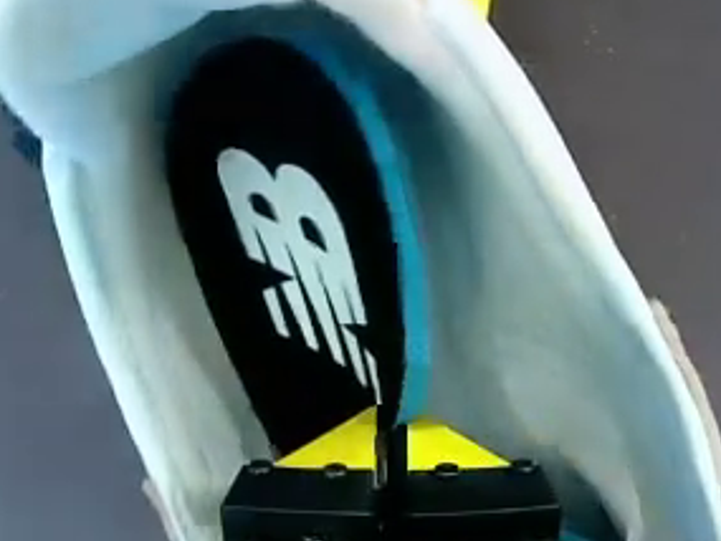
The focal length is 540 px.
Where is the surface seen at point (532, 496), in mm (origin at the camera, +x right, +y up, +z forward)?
(28, -38, 79)

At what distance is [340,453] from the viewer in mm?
98

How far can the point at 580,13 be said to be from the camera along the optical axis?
141 mm

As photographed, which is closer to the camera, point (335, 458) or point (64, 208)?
point (64, 208)

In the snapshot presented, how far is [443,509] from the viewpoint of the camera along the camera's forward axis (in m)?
0.08

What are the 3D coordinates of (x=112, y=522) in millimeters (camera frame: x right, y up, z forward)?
(-108, -111, 195)

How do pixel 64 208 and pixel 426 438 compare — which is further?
pixel 426 438

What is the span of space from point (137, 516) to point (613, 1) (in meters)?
0.26

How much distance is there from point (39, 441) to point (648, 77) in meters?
0.27

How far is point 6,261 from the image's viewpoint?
17.2 centimetres

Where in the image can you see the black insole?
[284, 241]

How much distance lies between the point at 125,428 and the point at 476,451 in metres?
0.14

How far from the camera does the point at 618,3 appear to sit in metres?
0.14

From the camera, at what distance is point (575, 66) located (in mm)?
145

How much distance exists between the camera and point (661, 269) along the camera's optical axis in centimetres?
15.7

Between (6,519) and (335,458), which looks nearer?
(335,458)

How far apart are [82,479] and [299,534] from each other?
16.3 cm

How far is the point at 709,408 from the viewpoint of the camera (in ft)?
0.55
